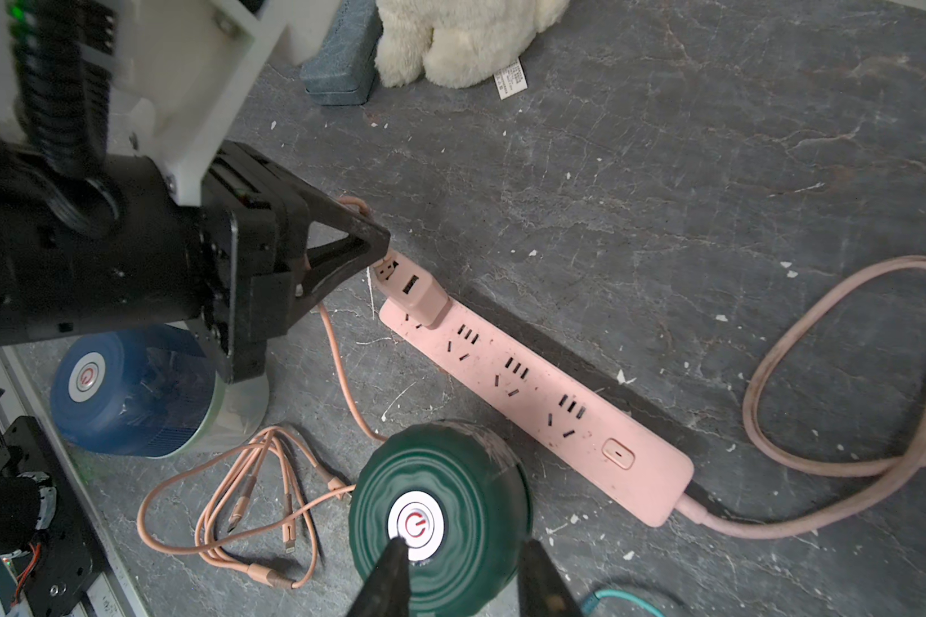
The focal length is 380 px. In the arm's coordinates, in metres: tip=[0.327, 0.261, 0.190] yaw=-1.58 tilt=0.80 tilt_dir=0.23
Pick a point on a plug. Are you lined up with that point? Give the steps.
Plug: pixel (406, 282)
Going straight down, the gripper lands at: (509, 519)
Gap right in the image ≈ -0.065 m
Gap up in the image ≈ 0.122 m
Image right, in the arm's axes = (cos(yaw), sin(yaw)) = (cos(-1.58), sin(-1.58)) = (-0.009, -1.000)
Image up, in the arm's axes = (-sin(yaw), cos(yaw)) = (1.000, -0.009)
Move = gap right × image right + gap up × image up = -0.065 × (-0.009, -1.000) + 0.122 × (1.000, -0.009) = (0.123, 0.064) m
Target = tip + move = (0.327, 0.261) + (0.123, 0.064) = (0.450, 0.325) m
Length of the move = √(0.123² + 0.064²) = 0.139 m
Lined up (within 0.02 m)? 0.139 ≥ 0.02, so no
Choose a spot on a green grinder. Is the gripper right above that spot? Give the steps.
Green grinder: pixel (440, 493)
Going straight down, the gripper lands at: (509, 519)
Gap right in the image ≈ -0.028 m
Gap up in the image ≈ 0.010 m
Image right, in the arm's axes = (cos(yaw), sin(yaw)) = (cos(-1.58), sin(-1.58)) = (-0.009, -1.000)
Image up, in the arm's axes = (-sin(yaw), cos(yaw)) = (1.000, -0.009)
Move = gap right × image right + gap up × image up = -0.028 × (-0.009, -1.000) + 0.010 × (1.000, -0.009) = (0.010, 0.028) m
Target = tip + move = (0.327, 0.261) + (0.010, 0.028) = (0.337, 0.289) m
Length of the move = √(0.010² + 0.028²) = 0.030 m
Lined up (within 0.02 m)? 0.030 ≥ 0.02, so no
